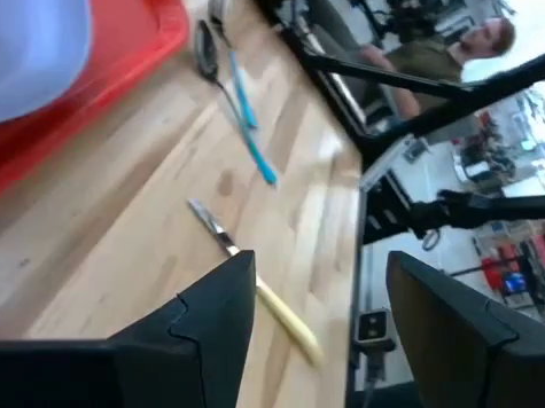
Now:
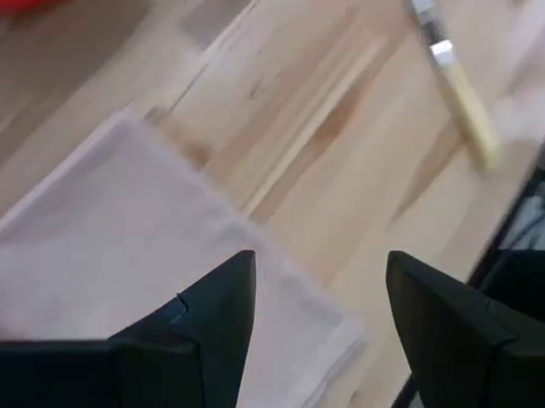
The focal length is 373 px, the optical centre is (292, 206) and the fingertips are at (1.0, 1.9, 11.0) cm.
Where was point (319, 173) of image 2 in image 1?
out of view
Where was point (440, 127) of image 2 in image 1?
[271, 334]
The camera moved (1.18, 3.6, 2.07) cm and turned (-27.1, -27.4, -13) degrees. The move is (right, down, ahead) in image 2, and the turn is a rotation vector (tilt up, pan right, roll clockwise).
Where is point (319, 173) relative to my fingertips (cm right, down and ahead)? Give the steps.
Match in image 1: out of view, so can't triangulate
Depth ≈ 26.6 cm
Right of the camera = (x - centre x) * depth / focal length = (319 - 292) * 26.6 / 373 = 1.9 cm
Down from the camera = (y - centre y) * depth / focal length = (173 - 206) * 26.6 / 373 = -2.4 cm
From the fingertips = (right, down, depth) - fingertips = (1.9, -2.4, 26.6) - (1.0, 1.9, 11.0) = (0.9, -4.3, 15.6) cm
Would closing now pinch that exact spot? no
